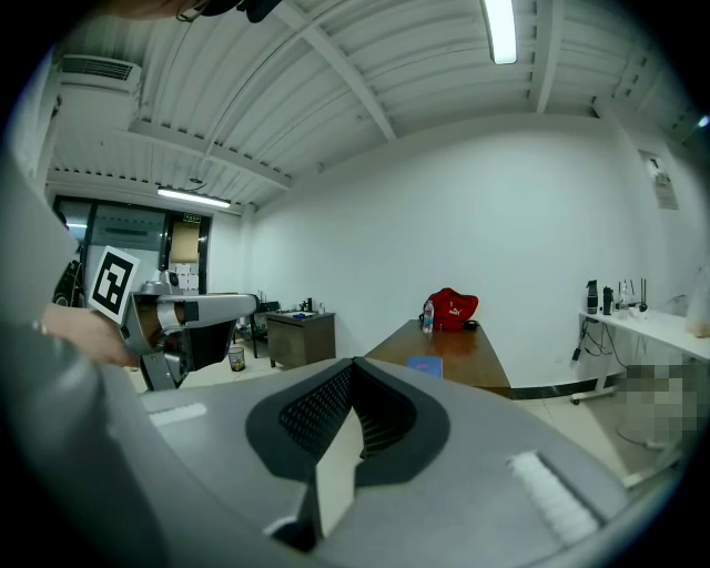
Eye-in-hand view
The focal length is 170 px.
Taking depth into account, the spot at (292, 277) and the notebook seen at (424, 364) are 214 cm apart.
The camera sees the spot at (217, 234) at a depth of 284 cm.
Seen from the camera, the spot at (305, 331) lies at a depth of 159 cm.
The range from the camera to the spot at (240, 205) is 313 cm.
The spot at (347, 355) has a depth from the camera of 182 cm.
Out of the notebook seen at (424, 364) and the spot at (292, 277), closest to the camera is the notebook seen at (424, 364).
